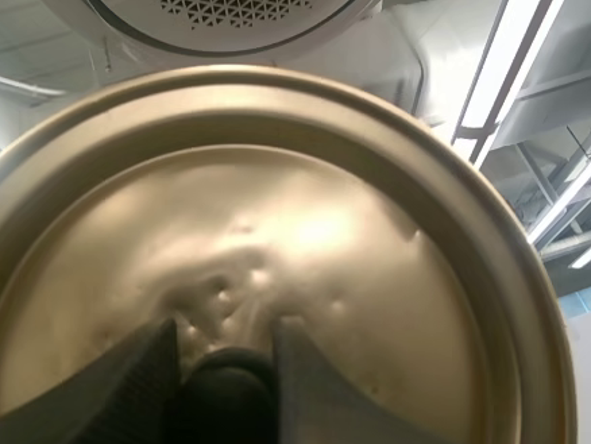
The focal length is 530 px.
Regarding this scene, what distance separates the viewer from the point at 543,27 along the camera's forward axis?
1.610 metres

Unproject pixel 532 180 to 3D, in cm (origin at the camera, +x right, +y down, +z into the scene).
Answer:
(206.5, -36.5, 459.0)

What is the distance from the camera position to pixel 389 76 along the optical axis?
199.0cm

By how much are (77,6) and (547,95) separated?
6.797 ft

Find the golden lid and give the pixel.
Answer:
(387, 289)

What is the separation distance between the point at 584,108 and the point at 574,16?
2.433 feet

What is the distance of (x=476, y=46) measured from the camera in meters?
2.041

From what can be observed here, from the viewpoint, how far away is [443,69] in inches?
80.95

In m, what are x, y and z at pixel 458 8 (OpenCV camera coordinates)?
(0.658, -0.864, 2.121)

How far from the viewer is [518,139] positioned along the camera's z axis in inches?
105.75

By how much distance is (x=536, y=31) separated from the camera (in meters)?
1.634

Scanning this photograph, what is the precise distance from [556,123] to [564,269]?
2.942 m

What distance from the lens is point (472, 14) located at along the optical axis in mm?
2110

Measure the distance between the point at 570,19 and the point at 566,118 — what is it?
756mm

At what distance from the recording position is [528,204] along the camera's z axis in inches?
192.27
